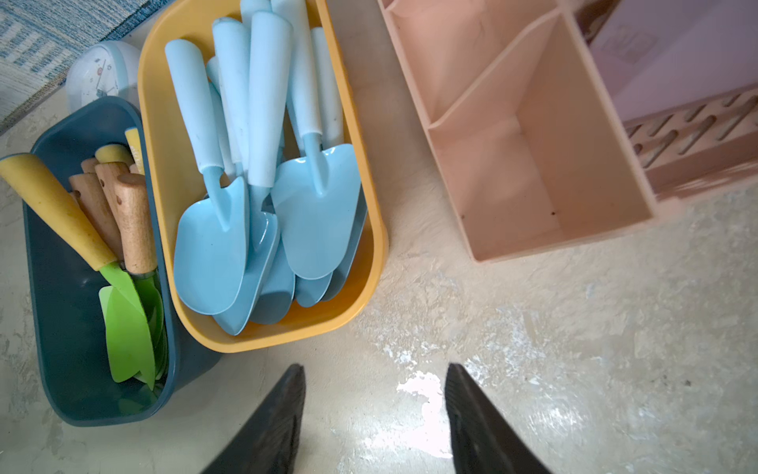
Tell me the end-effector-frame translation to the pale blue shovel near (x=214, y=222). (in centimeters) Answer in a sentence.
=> Expressed in the hand's own frame, the displacement to the pale blue shovel near (x=214, y=222) is 12.5 cm to the left, 0.4 cm up and 12.4 cm forward.
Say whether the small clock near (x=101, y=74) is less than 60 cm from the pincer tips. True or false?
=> True
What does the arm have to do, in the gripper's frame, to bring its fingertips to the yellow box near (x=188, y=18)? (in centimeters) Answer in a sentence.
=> The move that takes the tool tip to the yellow box near (x=188, y=18), in its own frame, is 14.9 cm to the left, 13.6 cm up and 19.3 cm forward.
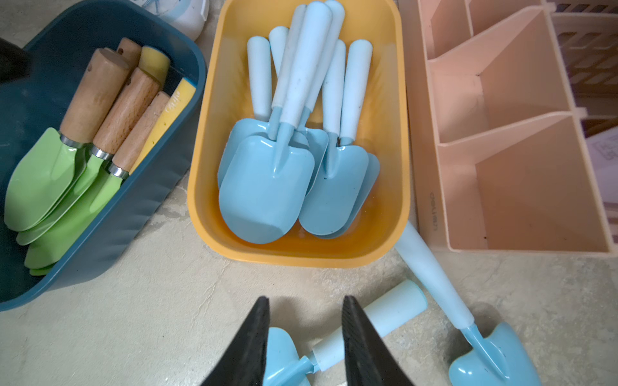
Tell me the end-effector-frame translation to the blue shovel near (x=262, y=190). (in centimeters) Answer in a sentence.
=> Expressed in the hand's own frame, the displacement to the blue shovel near (x=262, y=190) is 3.9 cm to the left, 0.2 cm up and 10.9 cm forward.
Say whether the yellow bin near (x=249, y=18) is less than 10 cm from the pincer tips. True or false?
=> False
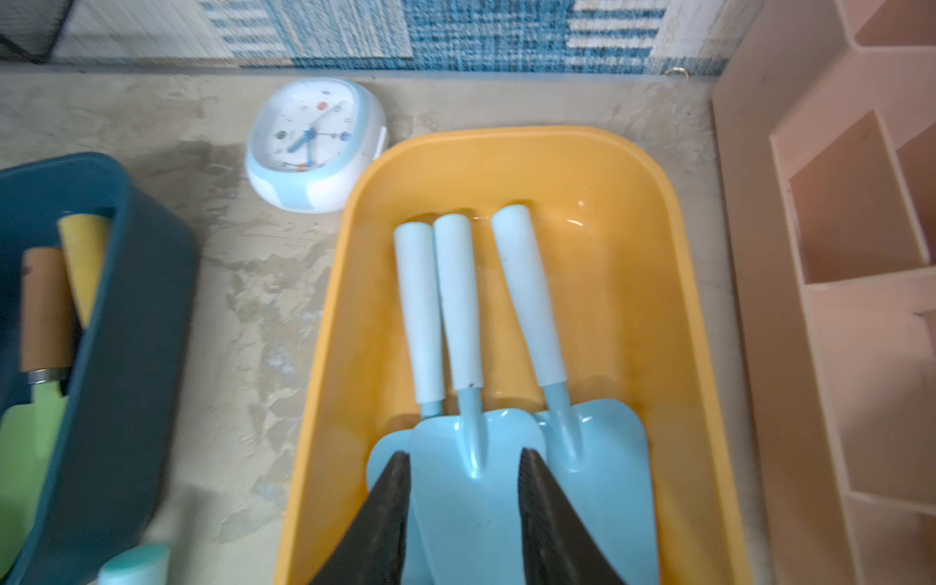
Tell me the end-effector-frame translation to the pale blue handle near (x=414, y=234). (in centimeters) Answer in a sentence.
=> Expressed in the hand's own frame, the displacement to the pale blue handle near (x=414, y=234) is 3.2 cm to the left, 2.5 cm up and 13.6 cm forward.
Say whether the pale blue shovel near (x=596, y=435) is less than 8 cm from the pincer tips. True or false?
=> False
